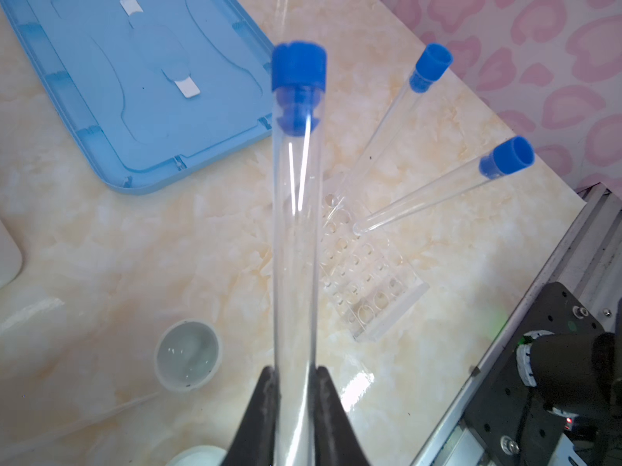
The end effector reaches the lid at [153, 73] with its fingertips after moving 15.5 cm left, 10.6 cm up and 28.2 cm forward.
To be level with the small white dish at [187, 356], the gripper must still advance 8.2 cm.
In the eye-in-hand camera, the up/down gap between the gripper's aim and the tube at [511, 156] is 6.2 cm up.
Laterally, the tube at [511, 156] lies away from the gripper tips by 10.8 cm right.
To line up with the small white dish at [187, 356], the gripper must shift left.
Along the tool axis, the tube at [511, 156] sits beyond the tool tip by 6.7 cm.
